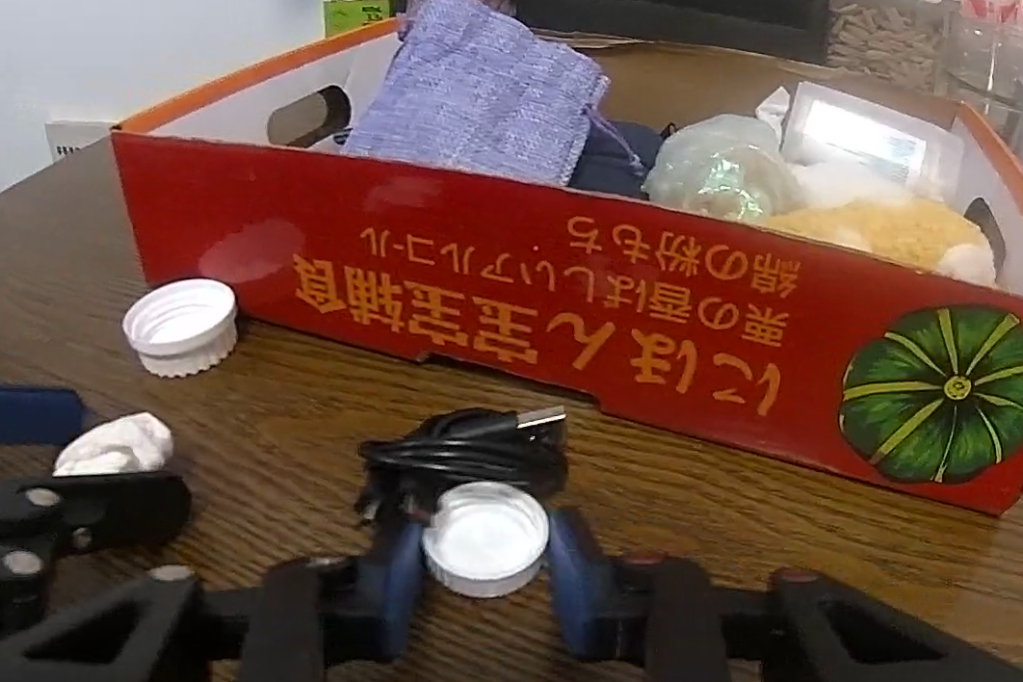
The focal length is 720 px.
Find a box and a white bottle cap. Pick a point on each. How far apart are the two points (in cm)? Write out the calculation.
Box: at (711, 328), depth ~ 17.9 cm
White bottle cap: at (485, 537), depth ~ 15.5 cm
Gap in the image plane ~ 7.5 cm
Depth gap = 17.9 - 15.5 = 2.4 cm
Straight-line distance = sqrt(gap in the image plane**2 + depth gap**2) = sqrt(7.5**2 + 2.4**2) = 7.9 cm
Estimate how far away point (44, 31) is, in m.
1.01
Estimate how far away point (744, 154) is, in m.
0.24
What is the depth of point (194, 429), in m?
0.21
